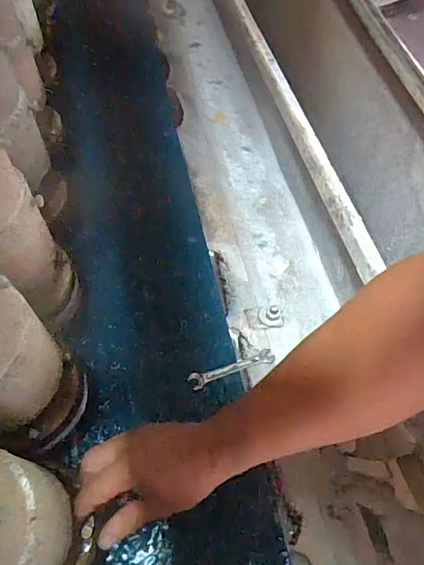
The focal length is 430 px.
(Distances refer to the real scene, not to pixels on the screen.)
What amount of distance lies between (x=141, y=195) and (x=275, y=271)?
24.5cm

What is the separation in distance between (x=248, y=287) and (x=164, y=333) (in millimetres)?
140

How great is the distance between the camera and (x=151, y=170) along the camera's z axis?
0.706 m

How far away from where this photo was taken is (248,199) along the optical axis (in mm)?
719

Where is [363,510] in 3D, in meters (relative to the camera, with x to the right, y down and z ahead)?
(0.174, 0.262, 0.490)

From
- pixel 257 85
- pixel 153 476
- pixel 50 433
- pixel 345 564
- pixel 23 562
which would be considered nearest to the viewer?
pixel 23 562

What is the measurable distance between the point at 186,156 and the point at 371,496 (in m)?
0.587

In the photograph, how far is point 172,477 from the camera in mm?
359

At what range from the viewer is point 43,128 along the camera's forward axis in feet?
2.049

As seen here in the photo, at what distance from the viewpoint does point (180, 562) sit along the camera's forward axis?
0.457 m

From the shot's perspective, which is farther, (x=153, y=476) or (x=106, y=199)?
(x=106, y=199)

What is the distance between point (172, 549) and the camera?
0.461 m

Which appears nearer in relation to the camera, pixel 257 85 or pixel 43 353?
pixel 43 353

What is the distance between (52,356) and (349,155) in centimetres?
59.8

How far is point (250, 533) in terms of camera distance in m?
0.473

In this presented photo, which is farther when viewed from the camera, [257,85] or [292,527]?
[257,85]

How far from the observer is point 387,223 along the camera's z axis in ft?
2.150

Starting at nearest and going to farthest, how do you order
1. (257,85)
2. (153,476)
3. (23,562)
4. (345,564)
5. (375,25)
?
1. (23,562)
2. (153,476)
3. (345,564)
4. (375,25)
5. (257,85)

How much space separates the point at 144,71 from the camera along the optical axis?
2.842 ft

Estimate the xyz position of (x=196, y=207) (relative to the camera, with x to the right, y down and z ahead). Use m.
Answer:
(-0.025, -0.122, 0.693)

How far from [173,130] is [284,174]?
0.214 metres

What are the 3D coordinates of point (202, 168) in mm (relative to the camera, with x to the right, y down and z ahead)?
(-16, -198, 740)

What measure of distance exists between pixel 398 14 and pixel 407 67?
7.684 ft
